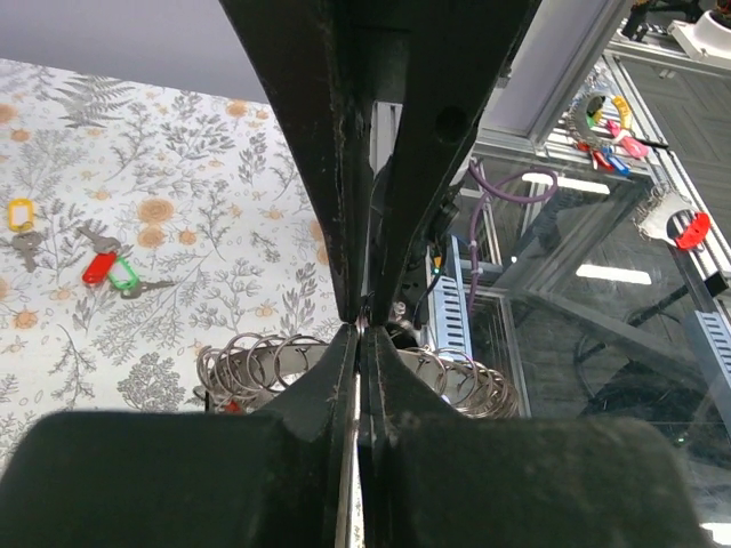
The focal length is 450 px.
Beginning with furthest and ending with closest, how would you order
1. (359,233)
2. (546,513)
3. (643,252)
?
(643,252) > (359,233) > (546,513)

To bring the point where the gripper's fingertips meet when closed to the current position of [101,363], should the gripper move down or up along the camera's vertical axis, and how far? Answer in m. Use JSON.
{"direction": "down", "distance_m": 0.060}

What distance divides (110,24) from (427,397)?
770mm

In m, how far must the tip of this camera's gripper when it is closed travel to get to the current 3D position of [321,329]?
0.334

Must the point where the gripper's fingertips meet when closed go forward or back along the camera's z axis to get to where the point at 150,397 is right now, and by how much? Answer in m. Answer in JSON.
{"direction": "forward", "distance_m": 0.254}

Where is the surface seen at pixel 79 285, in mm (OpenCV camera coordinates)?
(-296, 6, 452)

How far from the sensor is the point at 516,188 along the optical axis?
0.689 metres

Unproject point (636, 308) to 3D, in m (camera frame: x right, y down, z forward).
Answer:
(0.358, 0.038, 0.587)

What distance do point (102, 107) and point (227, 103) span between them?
16.9 centimetres

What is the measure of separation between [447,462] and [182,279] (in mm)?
493

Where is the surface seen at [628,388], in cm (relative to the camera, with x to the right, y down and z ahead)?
(30.2, 12.6, 51.0)

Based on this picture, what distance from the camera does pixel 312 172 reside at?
114mm

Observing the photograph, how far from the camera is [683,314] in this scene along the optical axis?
1.958ft

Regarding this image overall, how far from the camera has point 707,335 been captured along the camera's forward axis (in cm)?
58.3

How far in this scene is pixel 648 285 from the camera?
24.24 inches

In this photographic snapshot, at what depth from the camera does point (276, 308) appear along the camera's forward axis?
0.481m

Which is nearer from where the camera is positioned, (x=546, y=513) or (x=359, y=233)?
(x=546, y=513)

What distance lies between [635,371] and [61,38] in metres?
0.907

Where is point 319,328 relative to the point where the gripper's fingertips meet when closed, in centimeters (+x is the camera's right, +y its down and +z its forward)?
(-4.9, 3.3, 32.9)

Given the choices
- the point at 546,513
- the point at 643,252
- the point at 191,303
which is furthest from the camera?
the point at 643,252

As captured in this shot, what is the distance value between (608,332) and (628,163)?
15.38 inches

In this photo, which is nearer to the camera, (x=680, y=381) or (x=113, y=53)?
(x=680, y=381)

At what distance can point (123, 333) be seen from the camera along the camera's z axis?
1.419ft

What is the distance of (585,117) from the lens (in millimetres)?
815

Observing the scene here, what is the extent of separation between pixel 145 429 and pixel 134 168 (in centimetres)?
61.1

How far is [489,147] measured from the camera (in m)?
0.734
